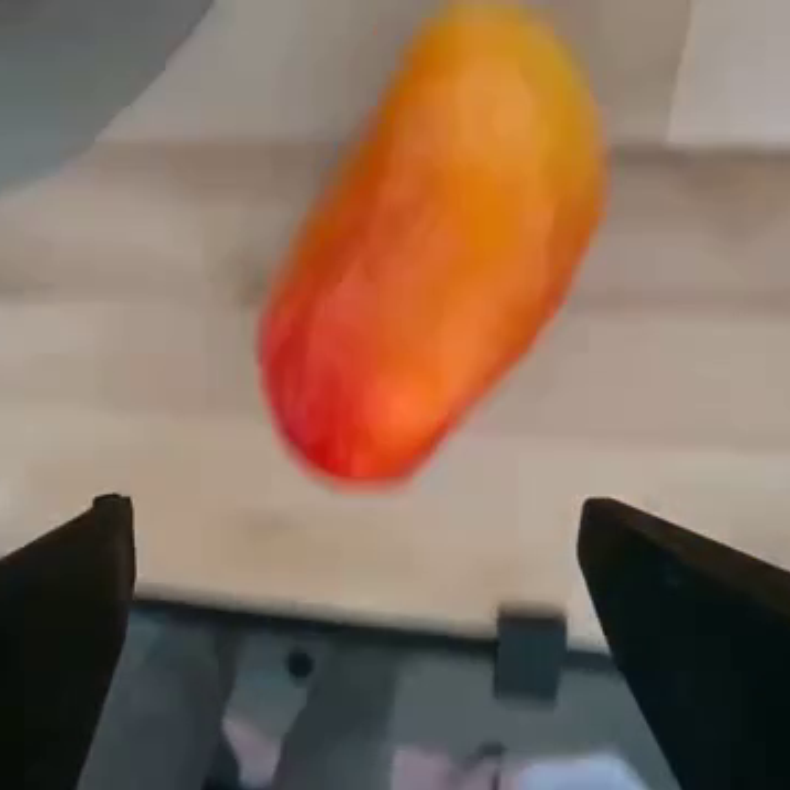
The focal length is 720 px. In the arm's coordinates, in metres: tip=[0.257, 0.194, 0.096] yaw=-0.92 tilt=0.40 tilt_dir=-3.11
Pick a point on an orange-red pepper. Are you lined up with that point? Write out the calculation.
Orange-red pepper: pixel (429, 243)
Where the gripper would land: (411, 349)
Error right in the picture: about 0.001 m
Error up in the picture: about 0.022 m
Picture right, in the arm's axes = (cos(yaw), sin(yaw)) = (cos(-0.92), sin(-0.92)) = (0.606, -0.796)
Picture up, in the arm's axes = (-sin(yaw), cos(yaw)) = (0.796, 0.606)
Move = error right * picture right + error up * picture up = 0.001 * (0.606, -0.796) + 0.022 * (0.796, 0.606) = (0.018, 0.013) m
New position = tip + move = (0.257, 0.194) + (0.018, 0.013) = (0.275, 0.207) m
Distance to move = sqrt(0.018^2 + 0.013^2) = 0.022 m
Lined up (within 0.02 m)? 0.022 >= 0.02, so no
